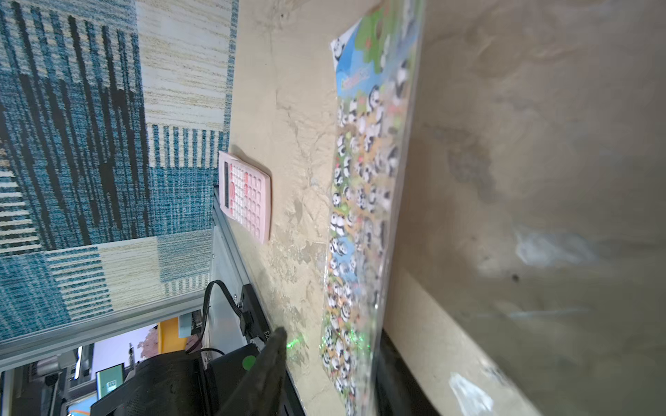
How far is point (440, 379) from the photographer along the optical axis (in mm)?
114

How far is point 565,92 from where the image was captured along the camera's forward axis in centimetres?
7.3

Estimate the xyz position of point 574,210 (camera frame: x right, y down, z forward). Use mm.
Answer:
(77, 1, 73)

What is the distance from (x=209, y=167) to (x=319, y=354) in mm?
378

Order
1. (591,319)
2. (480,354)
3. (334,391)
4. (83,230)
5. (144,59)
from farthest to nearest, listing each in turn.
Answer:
(83,230) > (144,59) > (334,391) > (480,354) > (591,319)

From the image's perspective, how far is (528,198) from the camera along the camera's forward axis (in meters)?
0.082

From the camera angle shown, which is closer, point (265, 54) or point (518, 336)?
point (518, 336)

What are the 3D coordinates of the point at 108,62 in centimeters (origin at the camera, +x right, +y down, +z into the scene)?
(-28.3, -17.2, 29.8)

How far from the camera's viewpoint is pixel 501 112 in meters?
0.086

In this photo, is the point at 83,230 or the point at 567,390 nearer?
the point at 567,390

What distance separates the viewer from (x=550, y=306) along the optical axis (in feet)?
0.260

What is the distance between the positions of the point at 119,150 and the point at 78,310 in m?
0.331

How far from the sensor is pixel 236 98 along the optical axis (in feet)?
1.033

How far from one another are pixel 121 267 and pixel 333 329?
498mm

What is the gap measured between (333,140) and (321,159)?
1.9 cm

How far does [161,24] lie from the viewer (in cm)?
30.5

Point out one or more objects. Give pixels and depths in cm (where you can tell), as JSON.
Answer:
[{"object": "panda sticker sheet", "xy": [364, 201]}, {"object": "pink calculator", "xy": [245, 196], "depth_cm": 27.8}]

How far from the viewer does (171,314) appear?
550mm
